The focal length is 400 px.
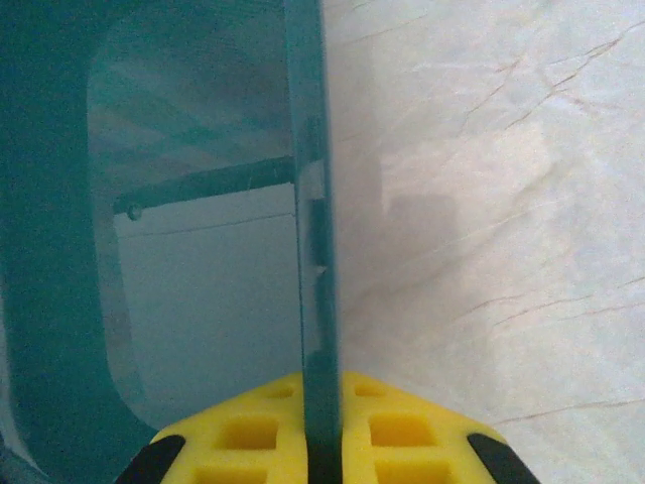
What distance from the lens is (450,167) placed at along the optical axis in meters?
0.121

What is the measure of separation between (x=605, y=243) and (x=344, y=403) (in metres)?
0.092

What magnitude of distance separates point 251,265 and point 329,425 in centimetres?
7.3

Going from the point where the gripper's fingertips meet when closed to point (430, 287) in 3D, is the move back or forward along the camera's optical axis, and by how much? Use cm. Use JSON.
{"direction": "forward", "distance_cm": 3.1}

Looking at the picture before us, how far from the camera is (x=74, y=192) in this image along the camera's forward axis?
0.497 feet

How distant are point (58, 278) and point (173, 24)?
10.6 centimetres

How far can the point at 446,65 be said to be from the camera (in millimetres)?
120

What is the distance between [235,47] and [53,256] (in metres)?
0.107

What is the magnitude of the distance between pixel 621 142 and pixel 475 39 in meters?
0.051

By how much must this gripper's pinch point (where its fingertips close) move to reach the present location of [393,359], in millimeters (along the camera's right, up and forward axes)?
(23, -2, 34)

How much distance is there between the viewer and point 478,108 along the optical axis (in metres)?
0.118

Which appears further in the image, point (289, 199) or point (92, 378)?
point (92, 378)

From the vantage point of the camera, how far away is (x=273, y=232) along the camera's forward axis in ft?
0.431

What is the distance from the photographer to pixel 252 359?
0.134 m

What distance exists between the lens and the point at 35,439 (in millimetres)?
161

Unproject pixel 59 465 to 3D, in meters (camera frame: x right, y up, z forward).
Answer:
(-0.104, -0.090, 0.159)

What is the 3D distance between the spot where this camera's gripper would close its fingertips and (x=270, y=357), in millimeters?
43

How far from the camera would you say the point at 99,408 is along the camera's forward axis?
5.97 inches

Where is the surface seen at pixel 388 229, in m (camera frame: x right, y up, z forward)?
(0.022, 0.004, 0.125)

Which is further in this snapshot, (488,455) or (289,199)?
(289,199)

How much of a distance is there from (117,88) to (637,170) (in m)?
0.172

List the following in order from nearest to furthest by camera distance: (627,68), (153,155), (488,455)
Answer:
(488,455)
(627,68)
(153,155)

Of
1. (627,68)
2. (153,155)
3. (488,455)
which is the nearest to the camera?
(488,455)

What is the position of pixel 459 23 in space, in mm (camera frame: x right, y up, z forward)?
(43, 66, 118)

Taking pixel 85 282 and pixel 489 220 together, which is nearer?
pixel 489 220

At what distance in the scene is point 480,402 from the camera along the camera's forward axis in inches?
4.78

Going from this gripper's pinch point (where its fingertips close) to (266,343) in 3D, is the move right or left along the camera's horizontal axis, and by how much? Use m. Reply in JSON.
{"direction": "left", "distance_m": 0.019}
